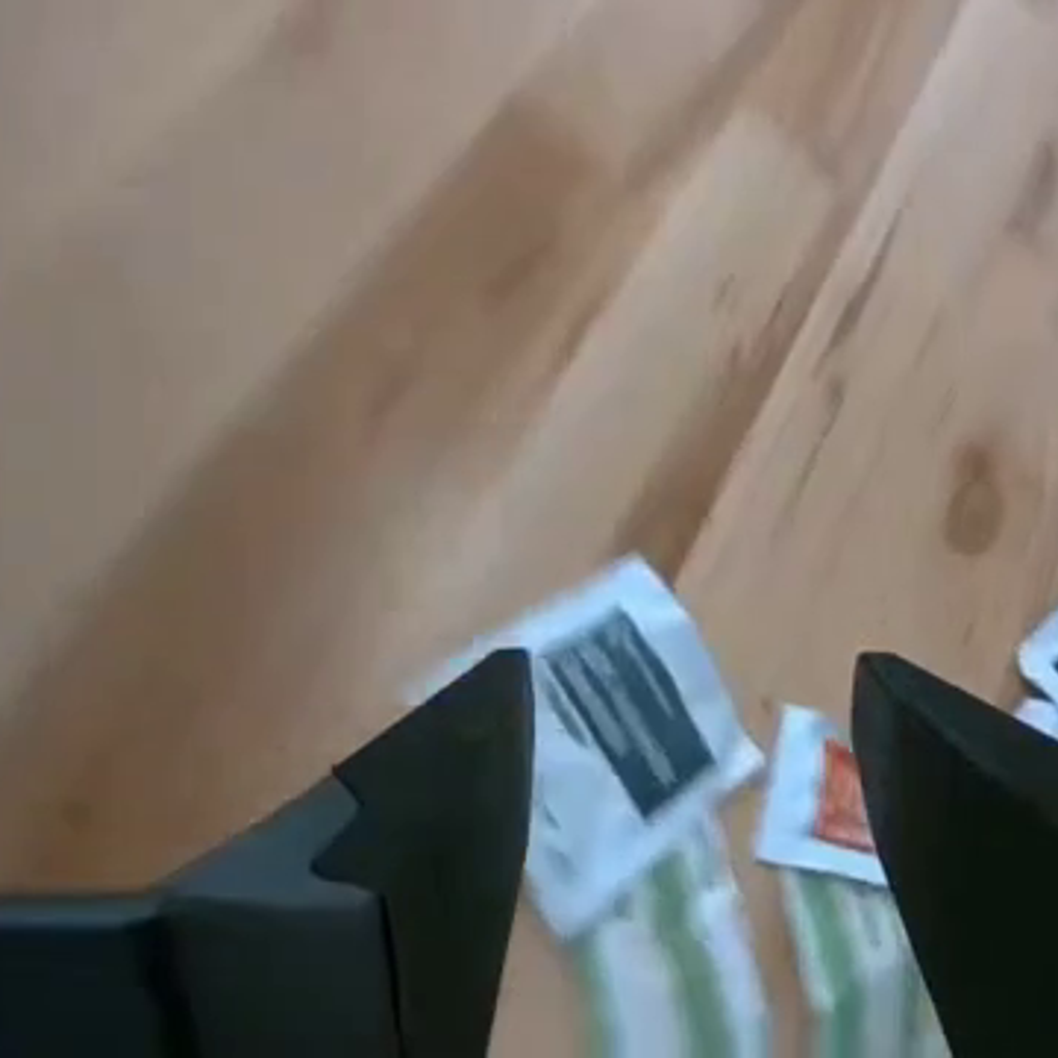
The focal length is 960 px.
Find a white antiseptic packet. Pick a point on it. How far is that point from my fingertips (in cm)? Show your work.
Where the fingertips would meet: pixel (708, 703), depth ≈ 11.0 cm
White antiseptic packet: pixel (645, 745), depth ≈ 18.3 cm
Ahead = object depth − fingertip depth = 18.3 − 11.0 = 7.3 cm
Right of the fingertips ≈ -0.5 cm
Down from the fingertips ≈ 2.1 cm
Total distance = √(ahead² + right² + down²) = √(7.3² + (-0.5)² + 2.1²) = 7.6 cm
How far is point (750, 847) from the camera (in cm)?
18.7
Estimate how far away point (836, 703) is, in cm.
20.9
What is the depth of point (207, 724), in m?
0.151
